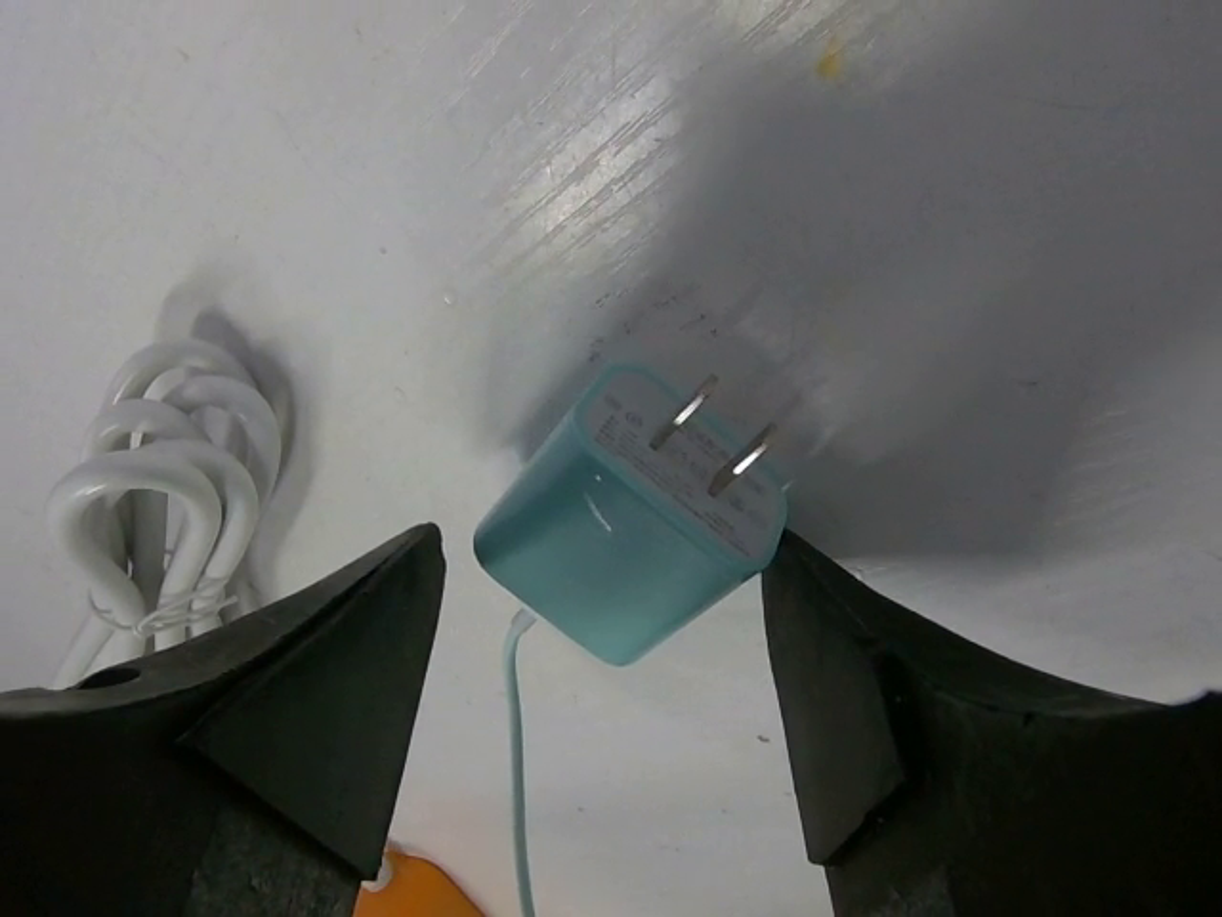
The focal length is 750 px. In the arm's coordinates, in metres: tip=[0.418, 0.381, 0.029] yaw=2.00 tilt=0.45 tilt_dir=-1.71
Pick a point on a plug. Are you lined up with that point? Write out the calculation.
Plug: at (642, 514)
Where the gripper would land: (599, 548)
Gap right in the picture ≈ 0.014 m
Gap up in the picture ≈ 0.024 m
Picture right, in the arm's axes = (cos(yaw), sin(yaw)) = (cos(2.00), sin(2.00)) = (-0.416, 0.909)
Picture up, in the arm's axes = (-sin(yaw), cos(yaw)) = (-0.909, -0.416)
Move = gap right × picture right + gap up × picture up = 0.014 × (-0.416, 0.909) + 0.024 × (-0.909, -0.416) = (-0.028, 0.003) m
New position = tip + move = (0.418, 0.381) + (-0.028, 0.003) = (0.390, 0.384) m
Distance to move = √((-0.028)² + 0.003²) = 0.028 m
Lined up (within 0.02 m)? 0.028 ≥ 0.02, so no
